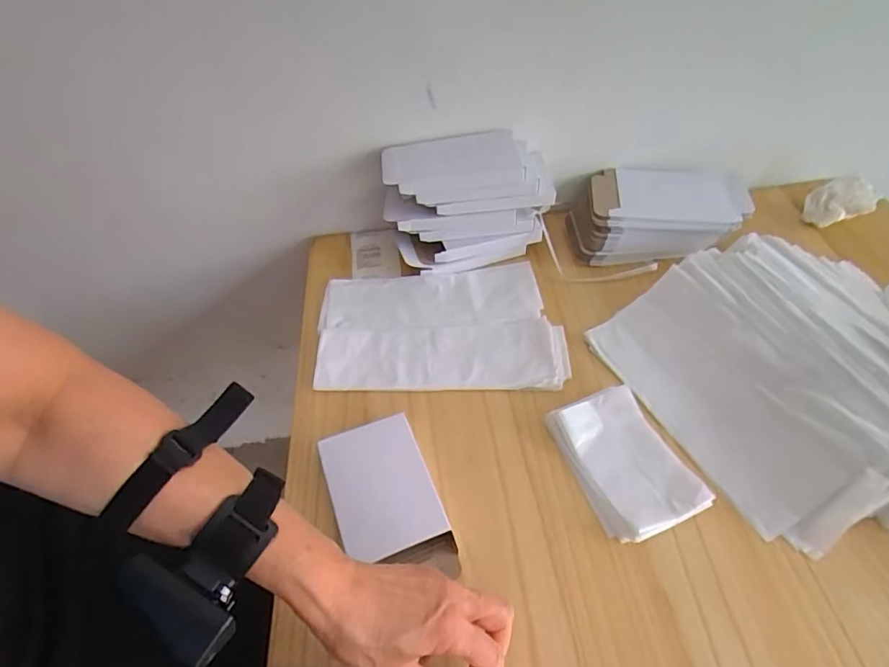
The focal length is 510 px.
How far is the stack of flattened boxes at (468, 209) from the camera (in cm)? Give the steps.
Opposite edges: (384, 198), (555, 198)
True span ≈ 21.0 cm
Apparent span = 555 − 384 = 171 px
Depth = focal length × true span / apparent span = 510 × 21.0 / 171 = 62.6 cm
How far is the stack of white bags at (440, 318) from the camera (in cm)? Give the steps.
Opposite edges: (317, 331), (560, 327)
True span ≈ 27.4 cm
Apparent span = √((560 − 317)² + (331 − 327)²) = 243 px
Depth = focal length × true span / apparent span = 510 × 27.4 / 243 = 57.5 cm
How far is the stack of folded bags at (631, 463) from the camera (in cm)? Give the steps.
Opposite edges: (594, 394), (667, 529)
True span ≈ 13.7 cm
Apparent span = √((667 − 594)² + (529 − 394)²) = 153 px
Depth = focal length × true span / apparent span = 510 × 13.7 / 153 = 45.7 cm
